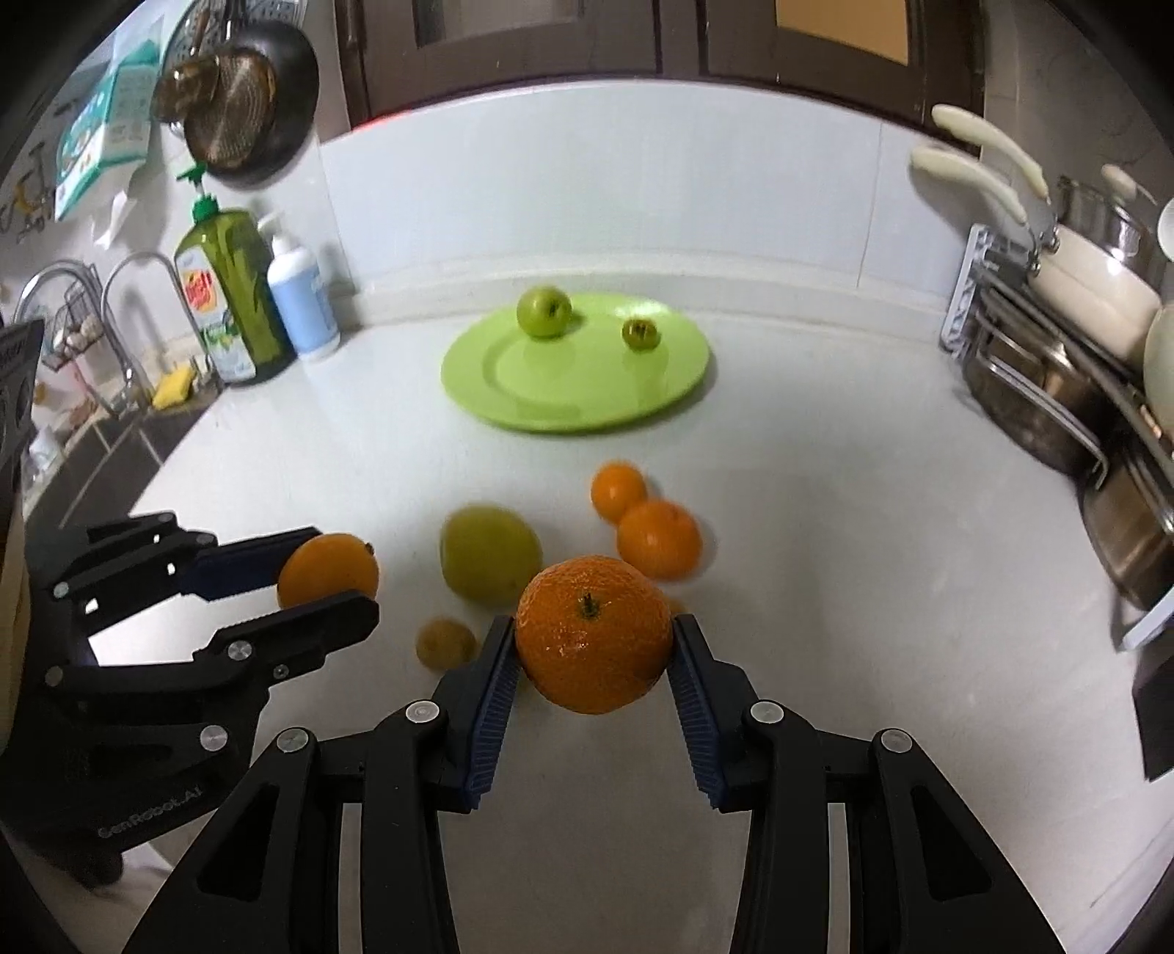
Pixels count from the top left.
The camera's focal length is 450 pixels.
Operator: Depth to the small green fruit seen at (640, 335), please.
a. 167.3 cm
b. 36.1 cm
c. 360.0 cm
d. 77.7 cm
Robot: b
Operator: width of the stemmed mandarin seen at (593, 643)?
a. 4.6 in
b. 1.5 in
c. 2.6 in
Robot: b
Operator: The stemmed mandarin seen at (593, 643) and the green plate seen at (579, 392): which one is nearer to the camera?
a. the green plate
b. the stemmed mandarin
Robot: b
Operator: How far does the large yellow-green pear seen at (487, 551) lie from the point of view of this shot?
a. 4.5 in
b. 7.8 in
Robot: b
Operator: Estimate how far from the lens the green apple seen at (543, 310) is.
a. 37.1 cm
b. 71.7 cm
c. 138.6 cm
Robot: a
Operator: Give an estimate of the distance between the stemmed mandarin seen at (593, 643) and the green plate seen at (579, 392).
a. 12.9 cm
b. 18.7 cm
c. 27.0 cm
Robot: c
